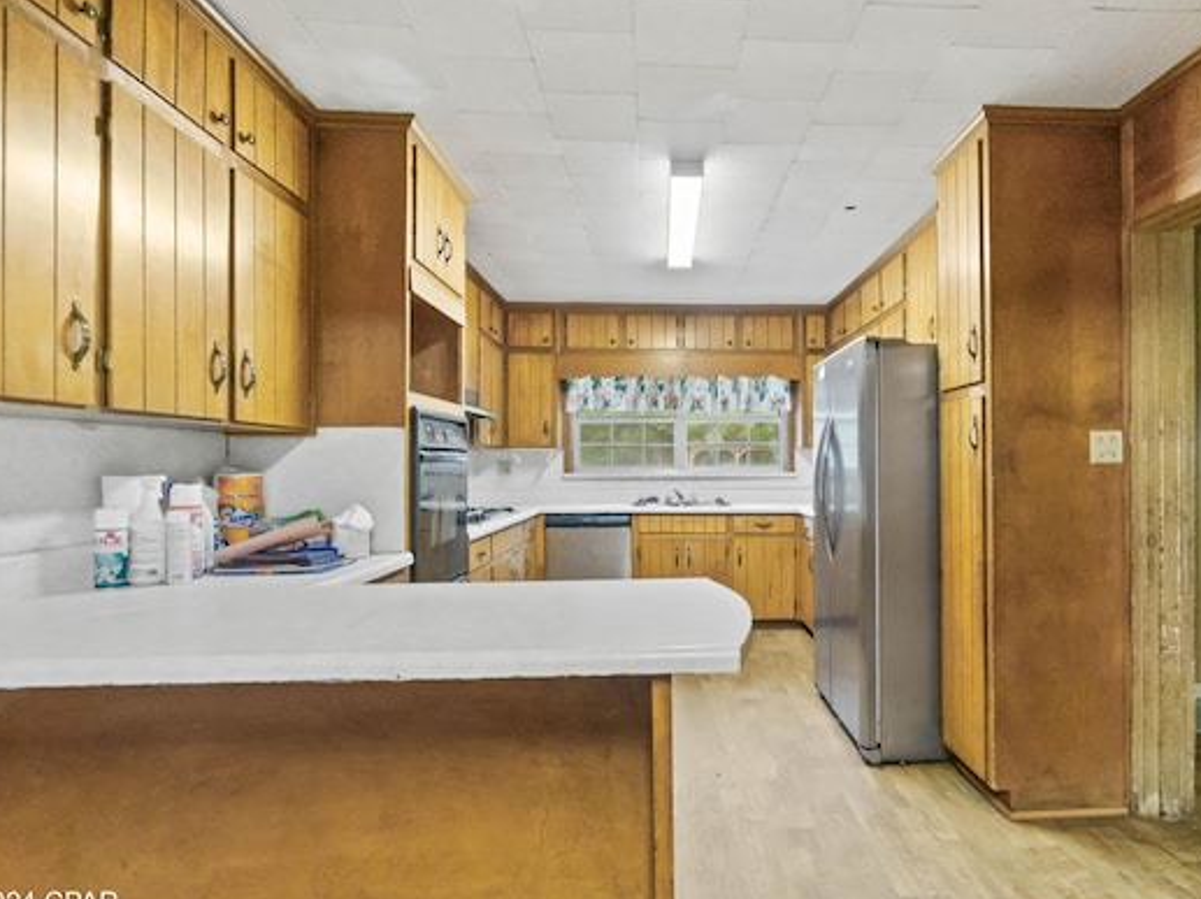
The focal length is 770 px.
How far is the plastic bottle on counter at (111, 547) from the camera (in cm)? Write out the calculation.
Endpoints: (110, 507), (110, 588)
Actual span ~ 19.8 cm
Apparent span = 588 - 507 = 81 px
Distance = focal length * actual span / apparent span = 770 * 19.8 / 81 = 188.2 cm
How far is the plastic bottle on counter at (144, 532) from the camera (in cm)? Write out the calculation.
Endpoints: (146, 480), (146, 585)
Actual span ~ 26.6 cm
Apparent span = 585 - 480 = 105 px
Distance = focal length * actual span / apparent span = 770 * 26.6 / 105 = 195.1 cm
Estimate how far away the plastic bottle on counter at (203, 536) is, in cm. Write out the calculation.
Endpoints: (193, 481), (196, 576)
Actual span ~ 25.5 cm
Apparent span = sqrt((196 - 193)**2 + (576 - 481)**2) = 95 px
Distance = focal length * actual span / apparent span = 770 * 25.5 / 95 = 206.7 cm
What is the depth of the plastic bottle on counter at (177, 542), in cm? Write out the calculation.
Endpoints: (178, 509), (180, 583)
Actual span ~ 19.0 cm
Apparent span = sqrt((180 - 178)**2 + (583 - 509)**2) = 74 px
Distance = focal length * actual span / apparent span = 770 * 19.0 / 74 = 197.7 cm
